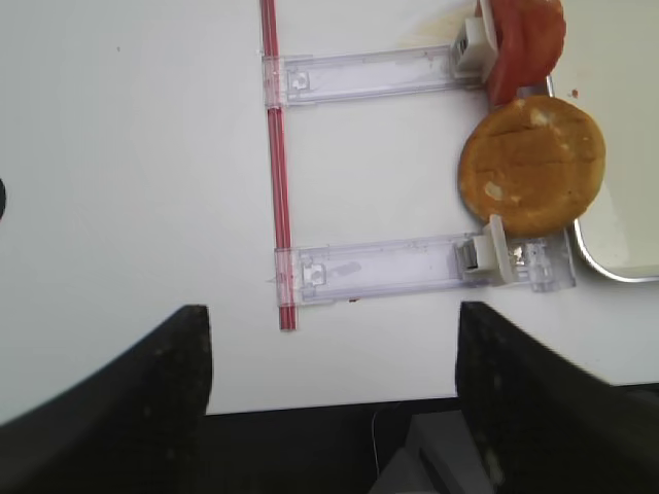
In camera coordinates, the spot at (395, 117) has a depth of 35.7cm.
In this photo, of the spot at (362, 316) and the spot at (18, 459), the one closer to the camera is the spot at (18, 459).
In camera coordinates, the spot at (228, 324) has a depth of 33.5cm.
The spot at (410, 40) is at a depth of 36.7cm.
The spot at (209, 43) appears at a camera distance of 37.4cm.
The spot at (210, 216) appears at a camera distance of 35.0cm.
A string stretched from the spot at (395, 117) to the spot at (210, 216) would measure 14.7cm.
